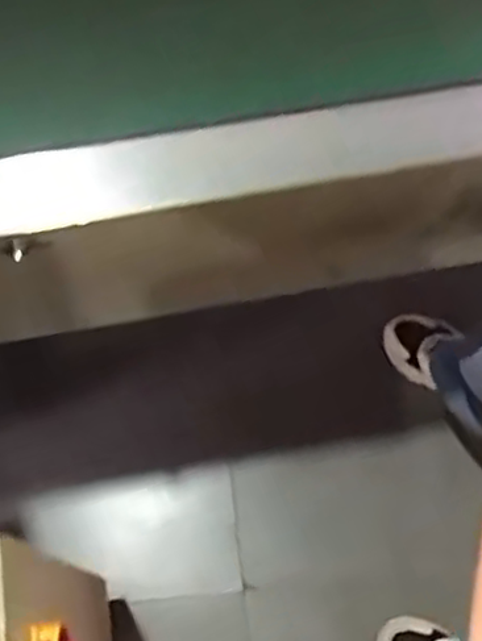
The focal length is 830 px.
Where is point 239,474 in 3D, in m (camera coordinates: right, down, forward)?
(-0.003, 0.238, 1.261)

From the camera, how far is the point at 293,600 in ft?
3.999

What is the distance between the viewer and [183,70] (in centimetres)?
125.2

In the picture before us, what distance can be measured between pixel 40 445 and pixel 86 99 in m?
0.535

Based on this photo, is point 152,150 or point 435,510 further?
point 435,510

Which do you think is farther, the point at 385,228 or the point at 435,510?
the point at 435,510

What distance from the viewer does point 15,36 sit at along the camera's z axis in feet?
3.460

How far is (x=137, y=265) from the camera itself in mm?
810

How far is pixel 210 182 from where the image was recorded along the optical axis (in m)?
0.720

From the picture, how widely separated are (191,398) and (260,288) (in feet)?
1.596

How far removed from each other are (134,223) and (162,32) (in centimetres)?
53.3

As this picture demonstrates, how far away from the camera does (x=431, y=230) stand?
0.864 m

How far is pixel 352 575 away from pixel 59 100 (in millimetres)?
824

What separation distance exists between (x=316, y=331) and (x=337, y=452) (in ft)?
0.644

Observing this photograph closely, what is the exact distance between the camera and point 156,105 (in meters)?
1.272

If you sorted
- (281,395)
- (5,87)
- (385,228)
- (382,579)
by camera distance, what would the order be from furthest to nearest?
(281,395)
(382,579)
(5,87)
(385,228)

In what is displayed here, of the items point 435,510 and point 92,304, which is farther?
point 435,510

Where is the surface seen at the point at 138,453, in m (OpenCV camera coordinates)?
(-0.174, 0.227, 1.389)

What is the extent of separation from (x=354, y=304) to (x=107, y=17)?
55.9 centimetres

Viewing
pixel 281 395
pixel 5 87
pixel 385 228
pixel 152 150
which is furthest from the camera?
pixel 281 395

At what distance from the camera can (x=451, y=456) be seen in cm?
130.2

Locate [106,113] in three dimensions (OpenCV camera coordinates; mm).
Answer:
(-201, -306, 1245)

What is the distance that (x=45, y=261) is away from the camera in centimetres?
76.5
